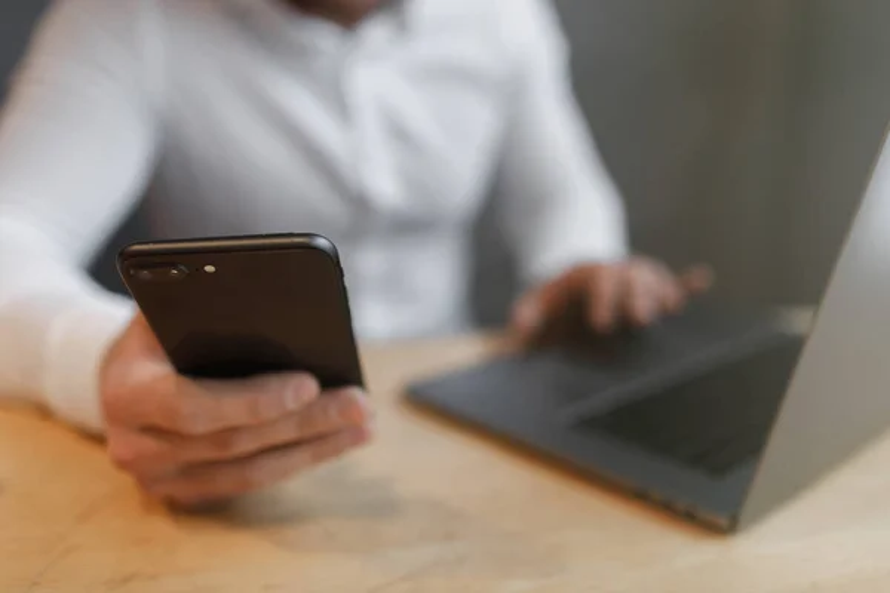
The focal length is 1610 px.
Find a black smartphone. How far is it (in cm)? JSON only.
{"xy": [248, 306], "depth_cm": 59.4}
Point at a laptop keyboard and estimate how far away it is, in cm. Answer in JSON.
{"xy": [709, 412], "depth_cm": 71.9}
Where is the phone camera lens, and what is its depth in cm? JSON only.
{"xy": [159, 273], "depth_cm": 58.6}
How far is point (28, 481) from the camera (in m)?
0.67
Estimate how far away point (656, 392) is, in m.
0.75
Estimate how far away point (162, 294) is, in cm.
59.4
